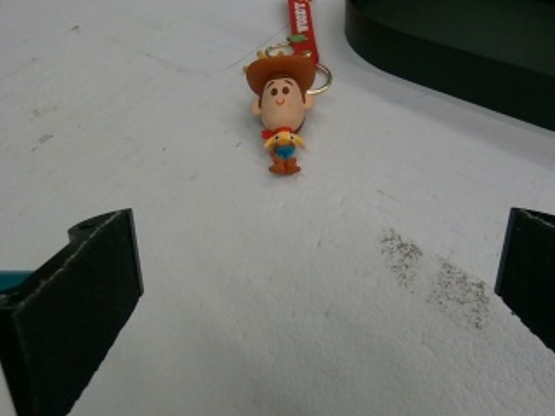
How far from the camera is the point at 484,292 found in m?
0.15

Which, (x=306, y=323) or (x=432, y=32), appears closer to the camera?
(x=306, y=323)

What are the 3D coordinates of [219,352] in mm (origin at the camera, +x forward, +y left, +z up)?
(150, 23, -58)

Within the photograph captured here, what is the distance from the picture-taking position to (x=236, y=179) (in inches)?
8.02

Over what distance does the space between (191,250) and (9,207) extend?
0.11 meters

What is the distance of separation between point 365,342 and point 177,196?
11.8cm

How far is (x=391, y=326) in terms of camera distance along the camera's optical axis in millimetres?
150

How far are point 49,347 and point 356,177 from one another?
0.16 m

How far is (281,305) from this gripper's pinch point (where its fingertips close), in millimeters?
59

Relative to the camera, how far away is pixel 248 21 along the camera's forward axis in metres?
0.30

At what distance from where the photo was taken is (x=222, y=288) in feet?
0.55

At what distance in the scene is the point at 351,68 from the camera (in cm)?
25.3

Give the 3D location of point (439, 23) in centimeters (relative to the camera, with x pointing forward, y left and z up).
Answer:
(27.4, -11.9, 13.5)

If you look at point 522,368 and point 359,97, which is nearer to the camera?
point 522,368

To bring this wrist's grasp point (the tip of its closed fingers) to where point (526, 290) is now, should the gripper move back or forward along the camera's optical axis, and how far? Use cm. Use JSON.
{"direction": "back", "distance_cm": 2.8}

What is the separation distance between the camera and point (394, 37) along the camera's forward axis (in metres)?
0.23

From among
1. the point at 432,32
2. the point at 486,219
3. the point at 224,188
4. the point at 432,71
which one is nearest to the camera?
the point at 486,219

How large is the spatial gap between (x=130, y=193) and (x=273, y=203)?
7.9cm

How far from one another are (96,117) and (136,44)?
0.09 meters

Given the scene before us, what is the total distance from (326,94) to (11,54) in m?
0.27

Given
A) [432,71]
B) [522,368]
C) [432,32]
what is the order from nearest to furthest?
[522,368] < [432,71] < [432,32]

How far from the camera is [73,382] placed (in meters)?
0.07

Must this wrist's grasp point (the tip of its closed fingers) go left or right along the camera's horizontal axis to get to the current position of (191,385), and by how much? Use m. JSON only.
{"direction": "left", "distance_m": 0.042}

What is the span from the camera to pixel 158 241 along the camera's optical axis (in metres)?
0.18

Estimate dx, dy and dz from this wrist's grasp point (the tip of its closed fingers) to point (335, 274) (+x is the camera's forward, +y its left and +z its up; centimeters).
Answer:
(5.3, -1.7, -2.3)

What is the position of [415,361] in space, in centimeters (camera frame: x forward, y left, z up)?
(14.2, -5.2, -5.8)
